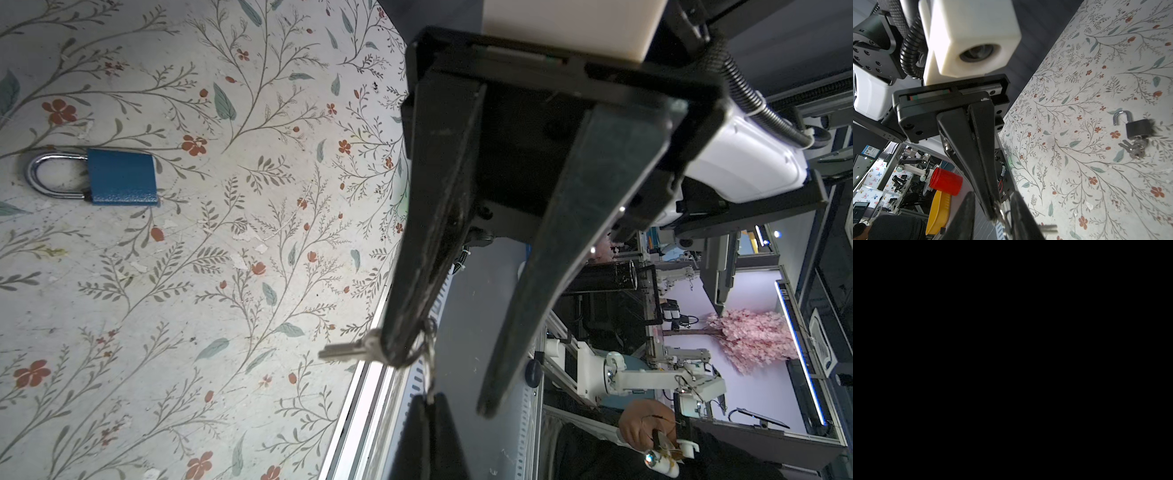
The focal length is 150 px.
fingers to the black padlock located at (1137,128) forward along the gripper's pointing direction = 16 centimeters.
